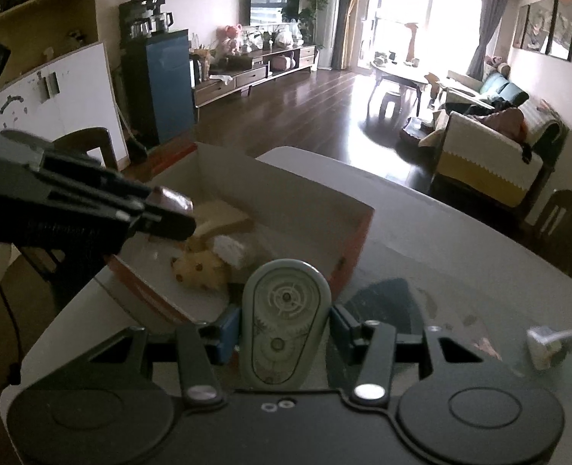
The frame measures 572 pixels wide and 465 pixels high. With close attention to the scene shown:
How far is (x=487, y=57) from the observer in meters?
2.742

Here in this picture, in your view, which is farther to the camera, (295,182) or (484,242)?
(484,242)

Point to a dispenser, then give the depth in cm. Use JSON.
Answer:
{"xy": [286, 320], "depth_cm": 12.5}

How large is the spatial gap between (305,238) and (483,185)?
1707 mm

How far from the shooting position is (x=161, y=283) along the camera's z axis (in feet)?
1.120

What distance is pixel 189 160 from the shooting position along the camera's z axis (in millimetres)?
395

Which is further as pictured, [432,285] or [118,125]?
[118,125]

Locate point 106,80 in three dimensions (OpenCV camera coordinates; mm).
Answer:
(-1136, -984, 1364)

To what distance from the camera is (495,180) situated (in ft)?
4.711

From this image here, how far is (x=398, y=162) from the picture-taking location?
82.57 inches

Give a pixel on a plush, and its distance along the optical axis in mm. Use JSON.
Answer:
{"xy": [202, 272], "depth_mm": 314}

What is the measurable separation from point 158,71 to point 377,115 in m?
2.197

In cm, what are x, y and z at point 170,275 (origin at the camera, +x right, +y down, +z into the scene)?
(-15.1, 5.5, 34.9)

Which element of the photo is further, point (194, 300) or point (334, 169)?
point (334, 169)

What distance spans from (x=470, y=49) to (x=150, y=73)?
415.3 centimetres

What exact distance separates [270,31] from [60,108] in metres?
2.654

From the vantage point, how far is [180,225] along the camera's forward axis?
0.548 feet

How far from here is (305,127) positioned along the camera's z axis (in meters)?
2.382

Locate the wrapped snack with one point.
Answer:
[556,346]

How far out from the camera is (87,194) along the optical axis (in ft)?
0.358

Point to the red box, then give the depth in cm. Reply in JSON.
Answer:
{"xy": [354, 243], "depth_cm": 27.5}
